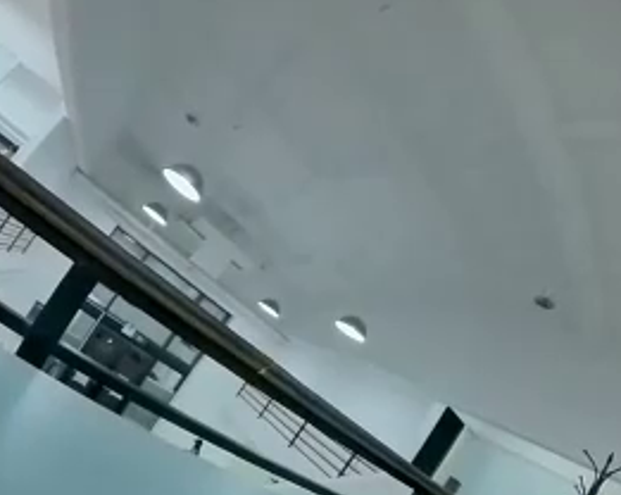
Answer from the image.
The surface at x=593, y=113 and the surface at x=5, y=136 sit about 5.48 m from each other.
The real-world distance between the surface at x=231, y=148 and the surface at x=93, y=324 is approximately 3.82 m.
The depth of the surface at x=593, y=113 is 2.05 m.
